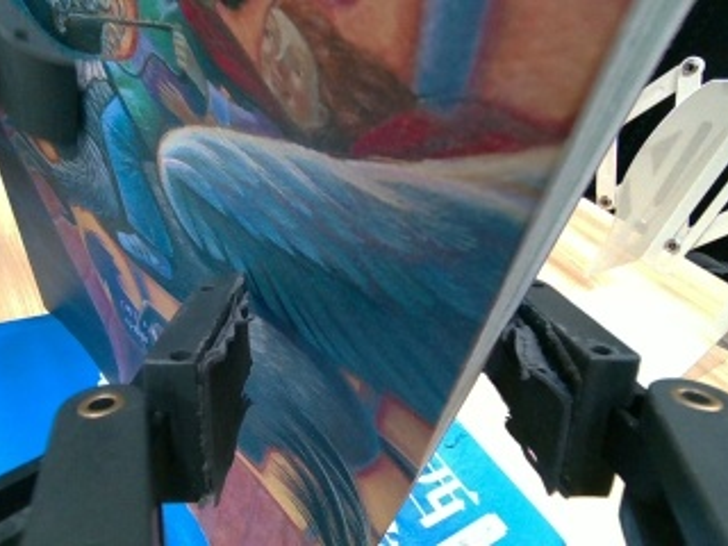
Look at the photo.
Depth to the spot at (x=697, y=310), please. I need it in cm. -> 39.1
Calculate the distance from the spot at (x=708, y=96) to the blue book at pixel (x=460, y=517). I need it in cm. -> 28.5
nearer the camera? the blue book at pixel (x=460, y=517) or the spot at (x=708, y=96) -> blue book at pixel (x=460, y=517)
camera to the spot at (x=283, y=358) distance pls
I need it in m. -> 0.091
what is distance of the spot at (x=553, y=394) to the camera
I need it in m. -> 0.074
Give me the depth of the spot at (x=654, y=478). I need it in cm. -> 6.5
